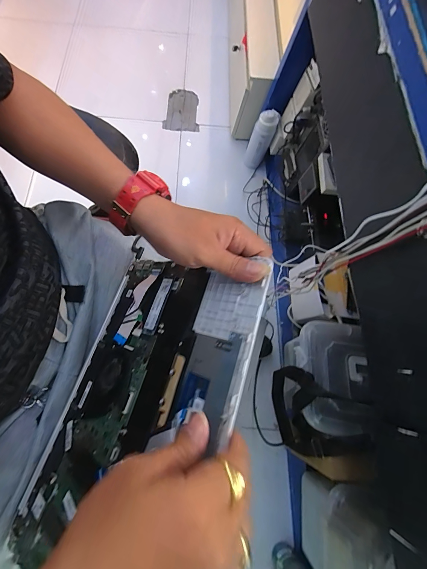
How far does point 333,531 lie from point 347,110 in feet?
3.315

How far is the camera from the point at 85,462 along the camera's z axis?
1.001 feet

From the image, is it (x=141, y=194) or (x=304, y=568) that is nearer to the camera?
(x=141, y=194)

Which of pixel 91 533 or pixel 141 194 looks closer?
pixel 91 533

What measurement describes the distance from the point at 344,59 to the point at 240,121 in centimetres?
52.6

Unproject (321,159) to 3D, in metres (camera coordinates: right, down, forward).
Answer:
(0.307, -0.379, 0.867)

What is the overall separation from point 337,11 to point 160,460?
0.971 meters

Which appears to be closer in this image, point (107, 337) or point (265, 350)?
point (107, 337)

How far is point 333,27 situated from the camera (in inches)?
28.06

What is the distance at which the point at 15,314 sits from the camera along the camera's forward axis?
284 millimetres

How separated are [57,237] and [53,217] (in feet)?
0.125

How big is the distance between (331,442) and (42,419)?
618mm

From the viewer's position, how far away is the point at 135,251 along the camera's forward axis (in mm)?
443

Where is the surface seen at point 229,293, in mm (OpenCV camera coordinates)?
(12, 5, 290)

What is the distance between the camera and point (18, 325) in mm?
291

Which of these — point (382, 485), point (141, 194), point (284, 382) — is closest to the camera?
point (141, 194)

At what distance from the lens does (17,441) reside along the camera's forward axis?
34.7cm

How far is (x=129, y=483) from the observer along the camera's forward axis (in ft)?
0.598

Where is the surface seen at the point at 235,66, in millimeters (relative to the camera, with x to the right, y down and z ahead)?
(95, -1034, 1267)

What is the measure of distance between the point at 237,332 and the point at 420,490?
0.627m

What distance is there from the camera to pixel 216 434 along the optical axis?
0.776 feet

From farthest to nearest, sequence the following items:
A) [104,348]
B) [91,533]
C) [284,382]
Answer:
[284,382] → [104,348] → [91,533]

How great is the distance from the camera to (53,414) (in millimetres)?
363
